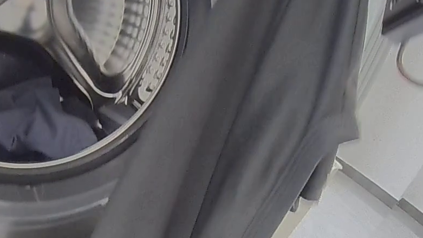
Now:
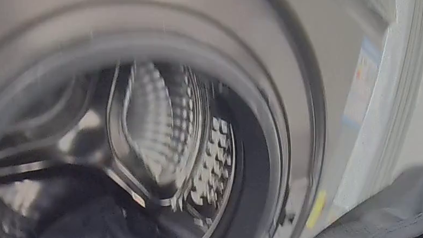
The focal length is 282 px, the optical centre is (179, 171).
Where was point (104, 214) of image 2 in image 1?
[37, 90]
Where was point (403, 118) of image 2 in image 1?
[370, 69]
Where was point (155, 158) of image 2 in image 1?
[101, 43]
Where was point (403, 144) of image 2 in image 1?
[366, 95]
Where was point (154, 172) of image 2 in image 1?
[99, 59]
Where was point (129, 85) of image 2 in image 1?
out of view
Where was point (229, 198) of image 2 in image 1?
[168, 69]
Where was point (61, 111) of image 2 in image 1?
out of view
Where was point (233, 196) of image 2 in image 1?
[173, 67]
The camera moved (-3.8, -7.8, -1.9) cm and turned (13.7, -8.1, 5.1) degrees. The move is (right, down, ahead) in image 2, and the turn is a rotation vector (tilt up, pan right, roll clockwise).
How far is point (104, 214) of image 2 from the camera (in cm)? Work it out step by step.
In image 1: (37, 90)
Lens distortion: too large to triangulate
Depth by eye ~ 45.5 cm
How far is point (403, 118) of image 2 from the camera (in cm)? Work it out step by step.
In image 1: (370, 69)
Lens distortion: too large to triangulate
Depth by eye ~ 166.2 cm
